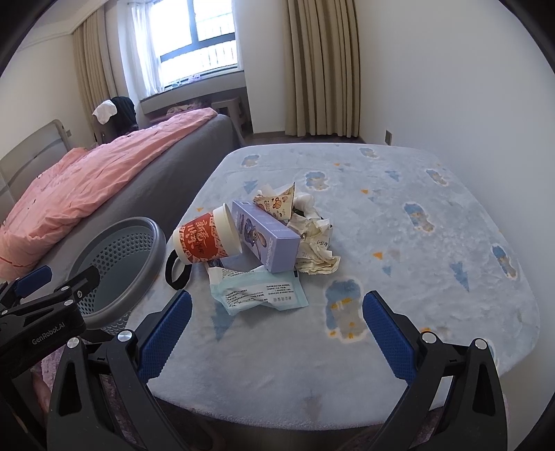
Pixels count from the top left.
In camera coordinates, pixel <195, 135> has a depth of 84.6 centimeters.
In the depth comparison of pixel <122, 362> and pixel <215, 225>, the closer one is pixel <122, 362>.
The estimated distance from pixel <295, 364> to pixel <342, 130> is 201.4 centimeters.
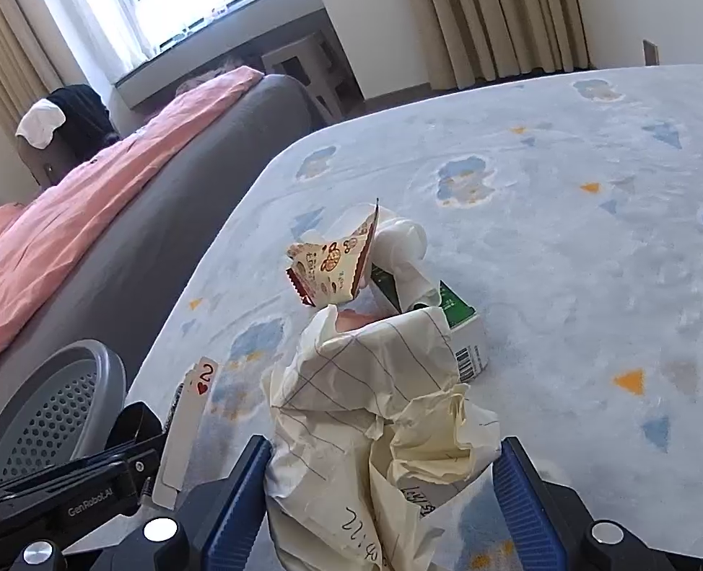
In camera coordinates, pixel <626, 29> has a depth of 100.6 centimeters.
In the depth comparison of pixel <635, 14> and pixel <514, 223>, the closer one is pixel <514, 223>.
The estimated distance from pixel <632, 69> to pixel <617, 141> is 23.4 centimeters.
